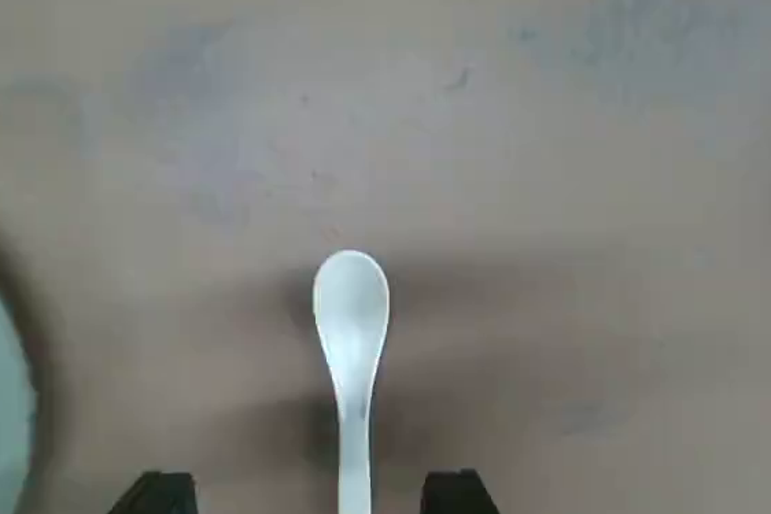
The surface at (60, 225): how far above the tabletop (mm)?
0 millimeters
